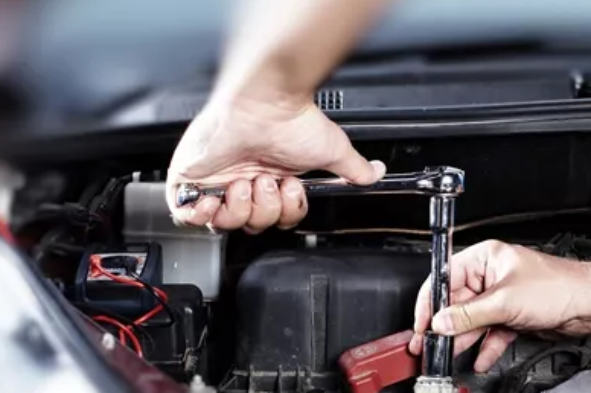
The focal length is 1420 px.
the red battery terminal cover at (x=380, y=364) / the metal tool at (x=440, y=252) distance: 4 inches
